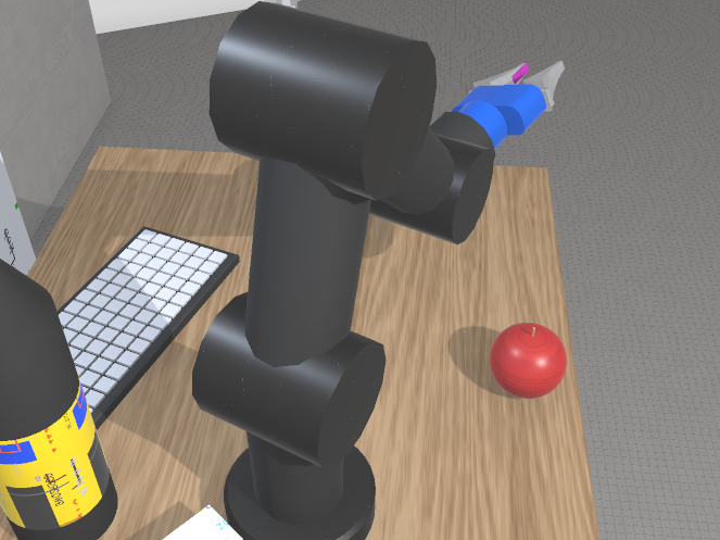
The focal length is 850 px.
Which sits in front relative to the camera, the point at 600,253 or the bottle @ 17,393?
the bottle @ 17,393
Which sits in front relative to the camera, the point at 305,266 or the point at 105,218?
the point at 305,266
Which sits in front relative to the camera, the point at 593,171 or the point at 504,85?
the point at 504,85
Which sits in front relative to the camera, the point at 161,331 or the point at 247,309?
the point at 247,309
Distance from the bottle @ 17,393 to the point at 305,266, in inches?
about 8.6 in
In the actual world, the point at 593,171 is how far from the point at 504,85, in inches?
about 55.9 in
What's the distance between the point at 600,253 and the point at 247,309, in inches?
about 61.2 in
